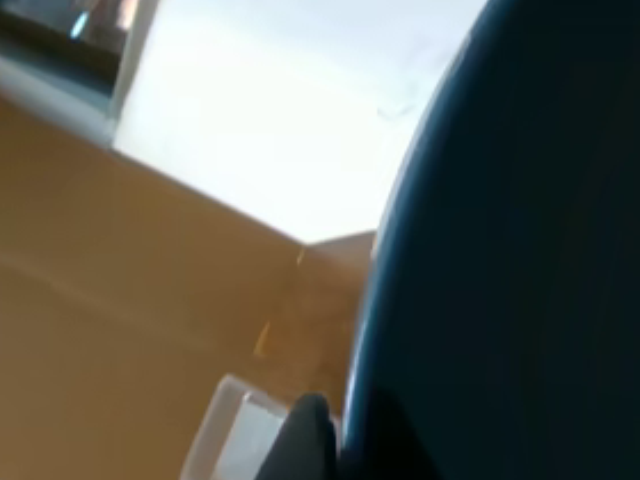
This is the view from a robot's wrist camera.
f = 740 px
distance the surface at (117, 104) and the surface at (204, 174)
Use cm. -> 17.5 centimeters.
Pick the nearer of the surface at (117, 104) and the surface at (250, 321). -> The surface at (117, 104).
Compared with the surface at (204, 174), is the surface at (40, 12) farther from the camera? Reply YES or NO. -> NO.
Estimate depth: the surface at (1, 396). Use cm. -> 107.1 centimeters.
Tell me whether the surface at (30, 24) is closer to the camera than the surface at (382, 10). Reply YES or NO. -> NO.
